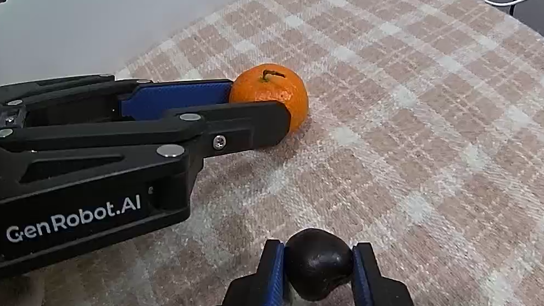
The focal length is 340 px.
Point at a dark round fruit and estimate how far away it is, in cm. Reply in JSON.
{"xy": [318, 261], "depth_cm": 11.1}
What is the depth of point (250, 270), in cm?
12.9
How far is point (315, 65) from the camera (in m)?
0.19
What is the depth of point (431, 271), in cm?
12.0
